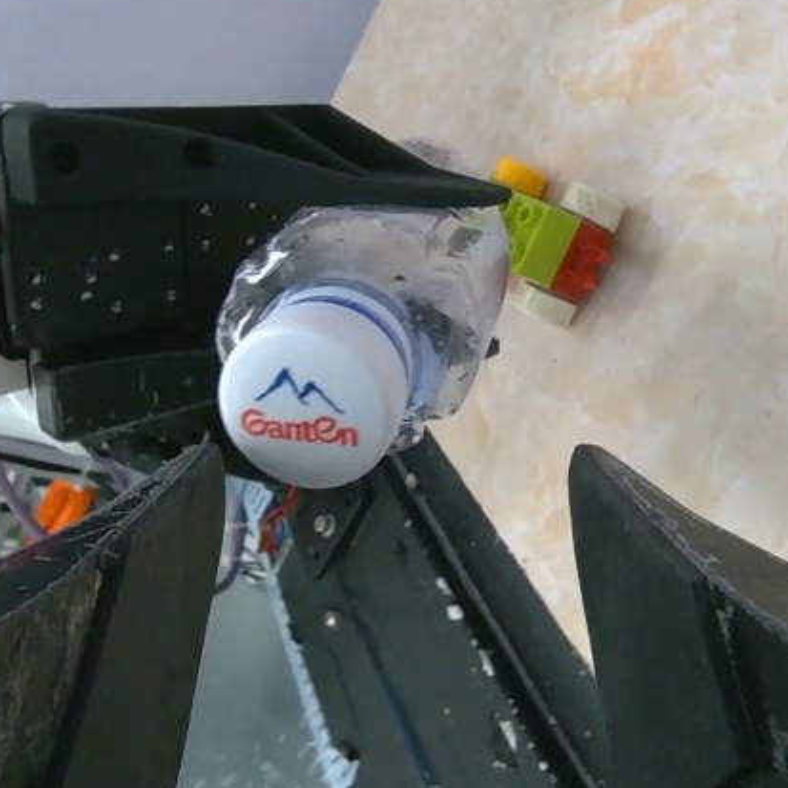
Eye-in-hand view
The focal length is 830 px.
With the gripper opened to 1.6 cm, will the white cap fit between the fingers?
[A] Yes [B] No
Answer:
[B] No
Camera-to-bottle range?
[A] 7 cm [B] 64 cm [C] 31 cm [D] 15 cm
Answer:
[D] 15 cm
I want to know how far the white cap at pixel (x=321, y=365) is from the bottle at pixel (x=367, y=298).
Answer:
2 cm
What's the range from the camera to the white cap?
[A] 27 cm [B] 110 cm [C] 55 cm [D] 14 cm
Answer:
[D] 14 cm
